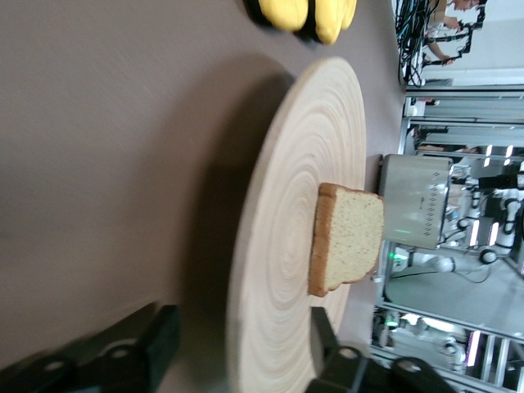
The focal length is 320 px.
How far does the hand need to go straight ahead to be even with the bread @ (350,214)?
~6.6 inches.
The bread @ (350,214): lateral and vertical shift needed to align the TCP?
3.9 inches to the right and 1.3 inches up.
